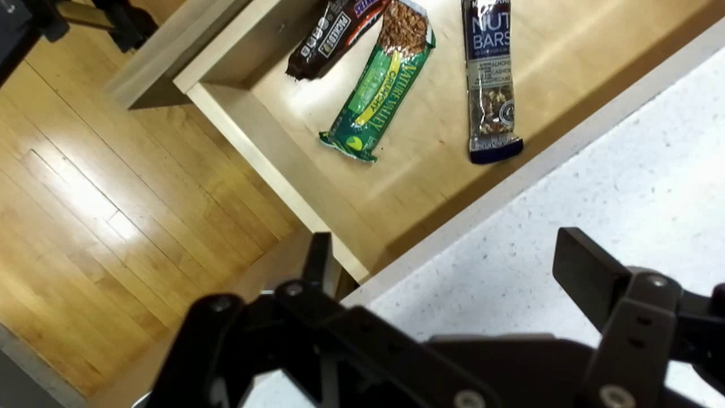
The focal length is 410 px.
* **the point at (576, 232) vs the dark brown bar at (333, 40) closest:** The point at (576, 232)
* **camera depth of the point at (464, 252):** 0.237 m
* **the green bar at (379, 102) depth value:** 0.343 m
